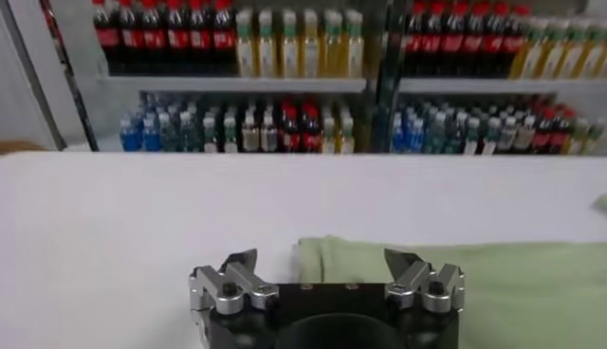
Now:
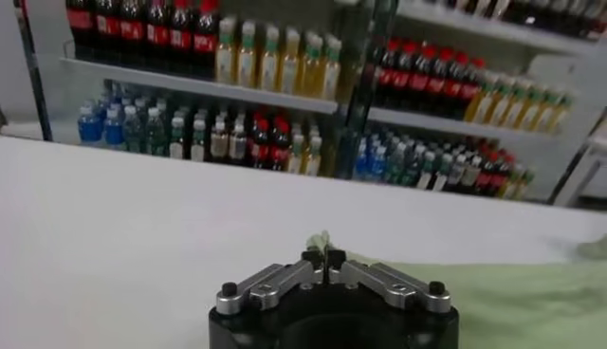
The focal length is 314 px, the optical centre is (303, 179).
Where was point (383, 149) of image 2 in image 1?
[420, 122]
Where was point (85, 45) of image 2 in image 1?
[116, 62]
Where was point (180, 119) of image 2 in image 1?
[211, 120]
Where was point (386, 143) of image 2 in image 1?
[423, 115]
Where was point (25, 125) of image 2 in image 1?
[79, 146]
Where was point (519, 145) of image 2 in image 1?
[581, 96]
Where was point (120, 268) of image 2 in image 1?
[144, 267]
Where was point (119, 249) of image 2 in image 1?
[142, 248]
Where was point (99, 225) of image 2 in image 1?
[124, 226]
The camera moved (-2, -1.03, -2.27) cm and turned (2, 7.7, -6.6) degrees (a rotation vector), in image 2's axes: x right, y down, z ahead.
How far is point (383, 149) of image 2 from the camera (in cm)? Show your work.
Match in image 1: (420, 122)
Lens distortion: small
With the camera's turn undone = (420, 122) rotated by (-2, -7.7, 6.6) degrees = (378, 146)
Shift in x = 378 - 383 = -5 px, too small to triangulate
Depth by eye ≈ 123.4 cm
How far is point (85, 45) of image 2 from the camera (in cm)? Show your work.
Match in image 1: (116, 62)
Lens distortion: small
With the camera's turn undone = (116, 62) rotated by (-2, -7.7, 6.6) degrees = (73, 39)
Shift in x = 73 - 85 = -12 px
Pixels from centre = 73 - 303 = -230 px
Depth = (focal length · move right - pixels from centre · move ahead) / shift = (314 · (-2) - (-230) · (-2.27)) / (-12) = (-628 - 522.1) / (-12) = -1150.1 / (-12) = 95.8 cm
